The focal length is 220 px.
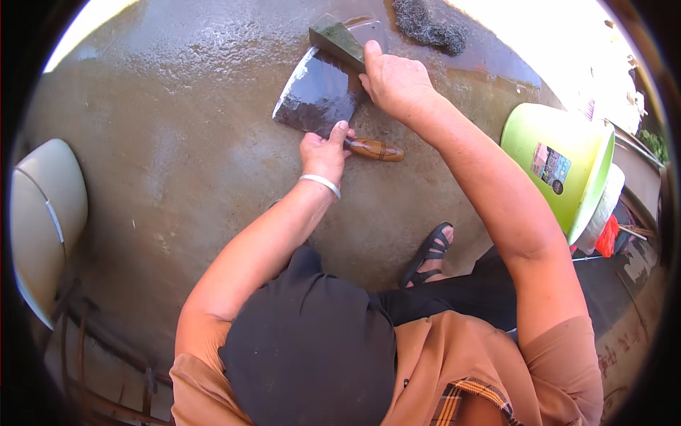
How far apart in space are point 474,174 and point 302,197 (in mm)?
198

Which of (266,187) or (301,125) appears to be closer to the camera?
(301,125)

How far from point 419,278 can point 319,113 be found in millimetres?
484

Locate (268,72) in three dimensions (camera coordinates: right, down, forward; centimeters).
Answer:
(-11.3, -22.1, 26.6)

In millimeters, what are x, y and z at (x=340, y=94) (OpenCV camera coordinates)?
(-3, -191, 302)

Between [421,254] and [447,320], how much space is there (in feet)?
1.328

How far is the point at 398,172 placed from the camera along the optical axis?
431 mm

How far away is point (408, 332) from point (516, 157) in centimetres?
50.3

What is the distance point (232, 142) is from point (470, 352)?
0.417 meters

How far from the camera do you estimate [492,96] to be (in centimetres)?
36.7

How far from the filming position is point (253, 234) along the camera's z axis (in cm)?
22.8

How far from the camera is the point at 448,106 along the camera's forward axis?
194 mm

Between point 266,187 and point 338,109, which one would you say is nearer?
point 338,109

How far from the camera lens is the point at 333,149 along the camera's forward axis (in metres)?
0.287

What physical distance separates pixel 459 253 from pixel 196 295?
0.749 metres

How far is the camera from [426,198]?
0.495 meters

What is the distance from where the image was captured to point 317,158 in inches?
11.03

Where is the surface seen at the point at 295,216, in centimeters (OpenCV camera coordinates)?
(-5.6, -0.1, 25.4)

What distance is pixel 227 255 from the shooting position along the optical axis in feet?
0.690

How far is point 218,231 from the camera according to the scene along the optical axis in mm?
399
